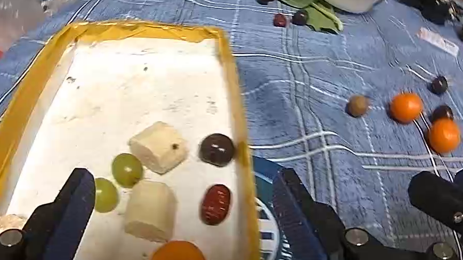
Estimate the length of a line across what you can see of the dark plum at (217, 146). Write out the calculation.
Actual size ≈ 2.5 cm
Edges: (211, 164), (222, 134)
Apparent size = sqrt((222 - 211)^2 + (164 - 134)^2) = 32 px
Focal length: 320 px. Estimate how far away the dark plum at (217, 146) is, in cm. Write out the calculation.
Depth = focal length * actual size / apparent size = 320 * 2.5 / 32 = 25.0 cm
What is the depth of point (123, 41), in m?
0.36
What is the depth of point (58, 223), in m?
0.08
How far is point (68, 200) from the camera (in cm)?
8.9
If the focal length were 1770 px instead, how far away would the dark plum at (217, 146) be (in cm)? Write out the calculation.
Depth = focal length * actual size / apparent size = 1770 * 2.5 / 32 = 138.3 cm
